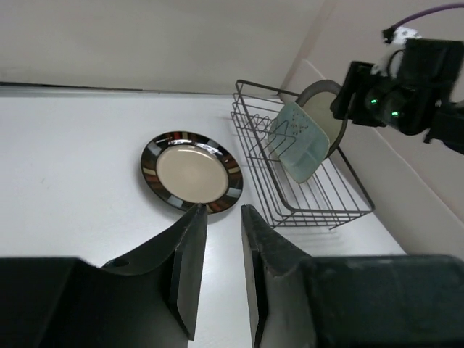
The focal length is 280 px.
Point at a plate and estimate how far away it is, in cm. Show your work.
Pixel: (187, 168)
Opposite edges: (141, 167), (242, 175)
Size in the image = sqrt((242 - 141)^2 + (175 - 167)^2) = 101 px
True size ≈ 21.6 cm
Distance = focal length * true size / size in the image = 280 * 21.6 / 101 = 59.9 cm
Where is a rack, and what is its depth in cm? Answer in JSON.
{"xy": [332, 199], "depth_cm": 75.9}
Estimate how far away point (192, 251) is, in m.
0.11
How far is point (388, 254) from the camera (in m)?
0.71
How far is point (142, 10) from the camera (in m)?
0.59
